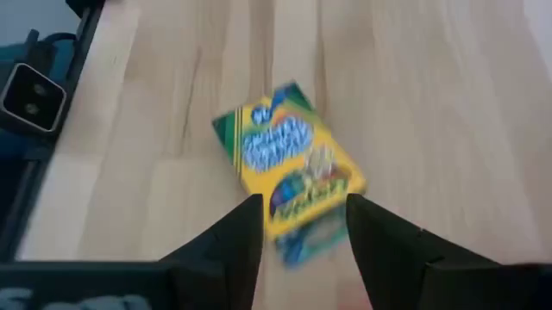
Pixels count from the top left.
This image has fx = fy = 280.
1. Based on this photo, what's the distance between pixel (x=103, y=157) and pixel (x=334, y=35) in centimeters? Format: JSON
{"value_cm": 23.0}
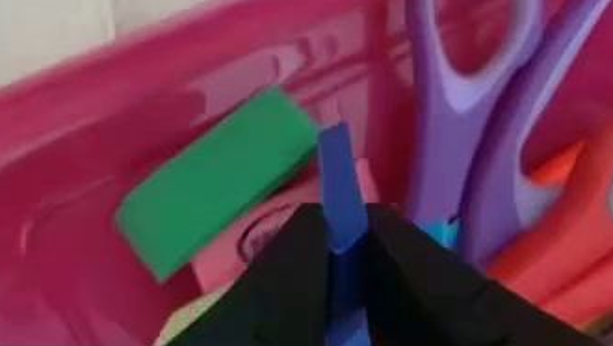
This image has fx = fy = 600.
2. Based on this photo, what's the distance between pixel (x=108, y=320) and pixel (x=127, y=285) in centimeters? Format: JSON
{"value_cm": 0.9}
